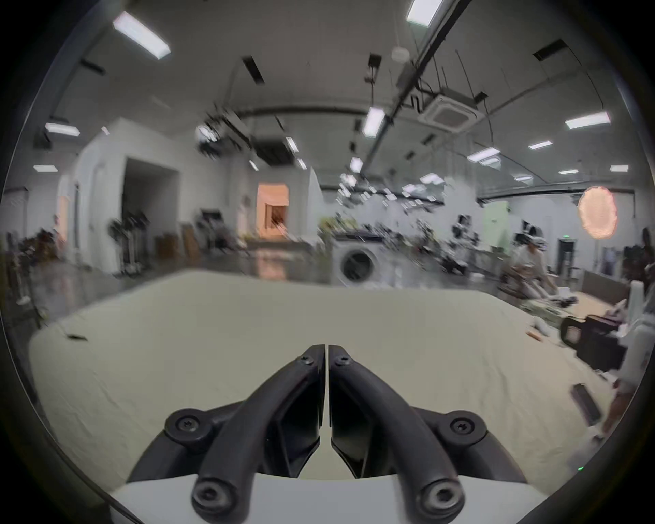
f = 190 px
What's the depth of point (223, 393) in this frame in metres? 0.29 metres
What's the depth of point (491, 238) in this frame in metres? 4.11 metres
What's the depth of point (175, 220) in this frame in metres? 4.15 metres
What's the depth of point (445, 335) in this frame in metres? 0.53 metres
